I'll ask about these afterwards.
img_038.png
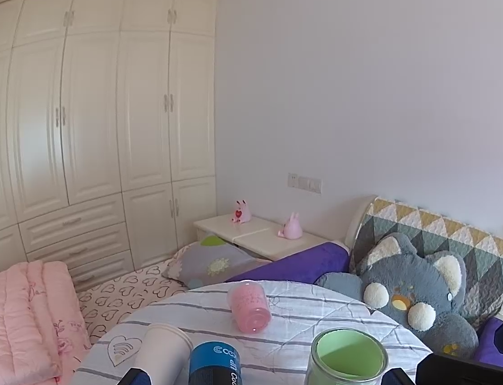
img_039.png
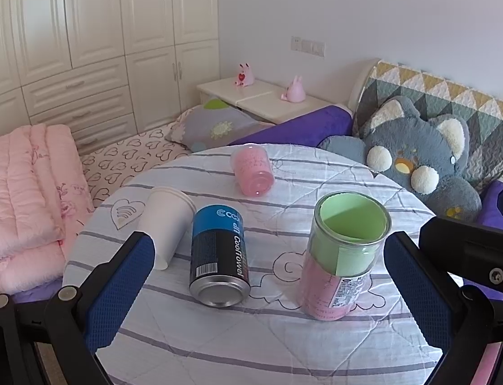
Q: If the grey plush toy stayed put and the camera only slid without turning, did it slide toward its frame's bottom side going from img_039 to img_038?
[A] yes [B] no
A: B
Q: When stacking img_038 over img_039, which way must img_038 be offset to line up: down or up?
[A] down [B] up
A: B
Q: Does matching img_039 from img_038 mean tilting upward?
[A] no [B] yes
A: A
